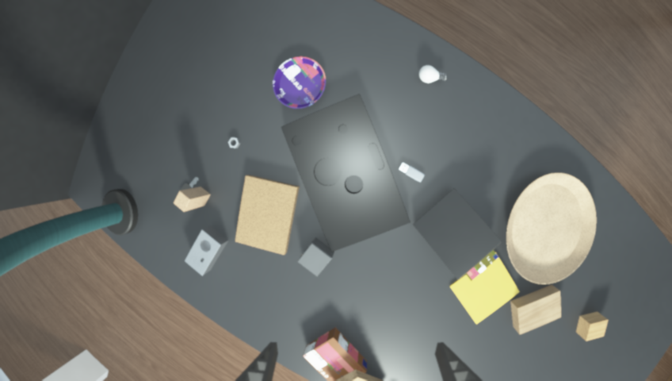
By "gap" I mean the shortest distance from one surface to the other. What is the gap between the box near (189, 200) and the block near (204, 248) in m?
0.036
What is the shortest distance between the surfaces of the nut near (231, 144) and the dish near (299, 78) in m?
0.092
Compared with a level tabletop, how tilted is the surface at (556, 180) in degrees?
42
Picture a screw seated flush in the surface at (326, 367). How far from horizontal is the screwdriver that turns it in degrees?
90
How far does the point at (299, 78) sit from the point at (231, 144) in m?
0.152
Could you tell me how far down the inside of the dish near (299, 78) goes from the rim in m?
0.011
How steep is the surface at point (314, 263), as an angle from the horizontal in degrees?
0
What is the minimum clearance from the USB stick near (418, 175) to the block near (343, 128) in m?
0.013
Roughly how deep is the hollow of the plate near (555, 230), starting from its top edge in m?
0.019
